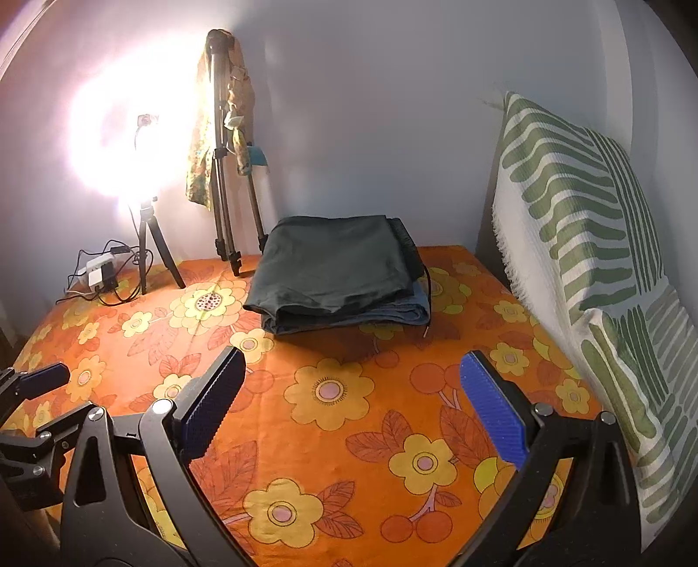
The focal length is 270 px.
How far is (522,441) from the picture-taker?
0.180 feet

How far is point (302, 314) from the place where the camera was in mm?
356

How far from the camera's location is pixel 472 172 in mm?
562

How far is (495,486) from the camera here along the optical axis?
7.15 inches

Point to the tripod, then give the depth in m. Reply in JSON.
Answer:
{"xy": [226, 218], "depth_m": 0.472}

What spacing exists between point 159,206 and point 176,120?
21.1 cm

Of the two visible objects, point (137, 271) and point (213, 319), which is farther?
point (137, 271)

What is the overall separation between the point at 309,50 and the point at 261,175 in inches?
11.31

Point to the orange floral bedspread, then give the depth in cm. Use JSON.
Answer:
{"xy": [349, 436], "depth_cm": 24.9}

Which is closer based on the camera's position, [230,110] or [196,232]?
[230,110]

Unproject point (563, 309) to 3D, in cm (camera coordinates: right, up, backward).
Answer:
(39.5, -5.8, -38.2)

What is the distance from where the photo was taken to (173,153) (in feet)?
1.43

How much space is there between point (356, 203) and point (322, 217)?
84mm

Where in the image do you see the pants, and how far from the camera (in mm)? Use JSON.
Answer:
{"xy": [340, 271], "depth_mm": 405}

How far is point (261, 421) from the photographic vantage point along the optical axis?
0.26 m

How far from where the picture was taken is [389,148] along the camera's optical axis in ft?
1.71

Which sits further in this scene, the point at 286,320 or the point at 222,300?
the point at 222,300

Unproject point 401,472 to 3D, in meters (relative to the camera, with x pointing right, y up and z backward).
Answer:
(0.052, -0.191, -0.212)

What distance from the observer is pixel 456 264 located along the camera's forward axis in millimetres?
581

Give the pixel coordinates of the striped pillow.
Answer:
(589,218)

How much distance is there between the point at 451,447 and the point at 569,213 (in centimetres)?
43.7
